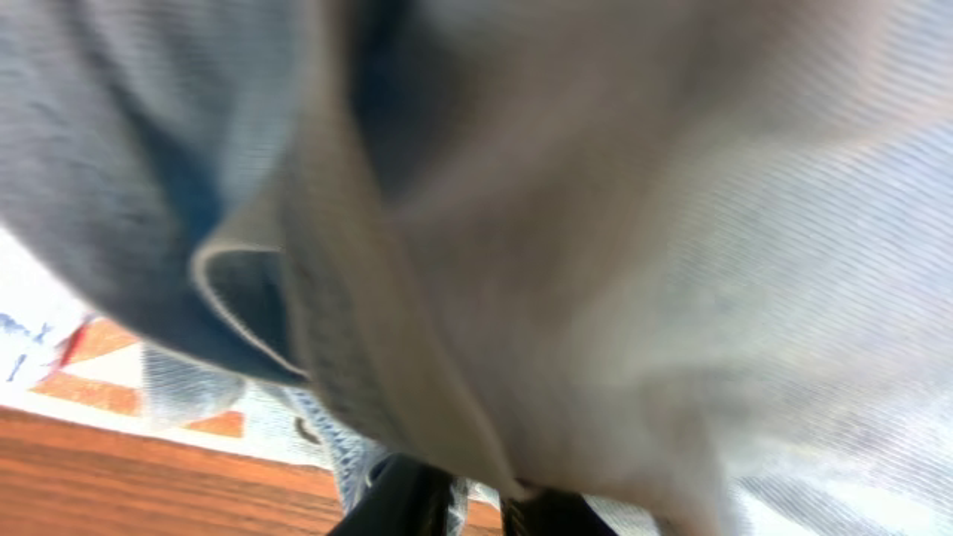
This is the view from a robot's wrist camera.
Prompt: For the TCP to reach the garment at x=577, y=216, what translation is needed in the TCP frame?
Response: right 1.4 cm; up 5.1 cm; back 1.1 cm

